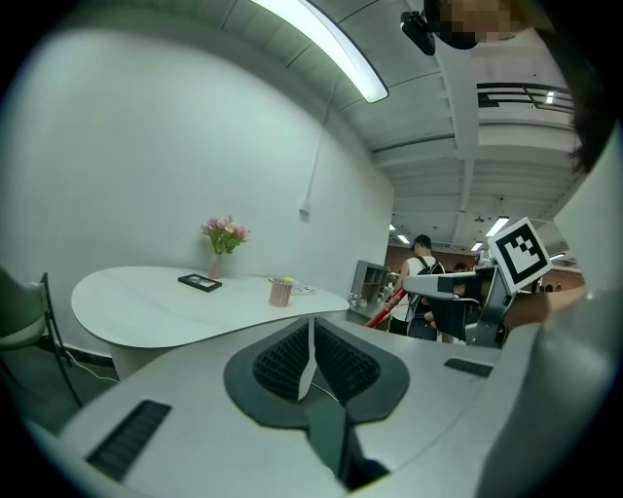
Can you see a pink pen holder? yes
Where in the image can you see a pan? not in frame
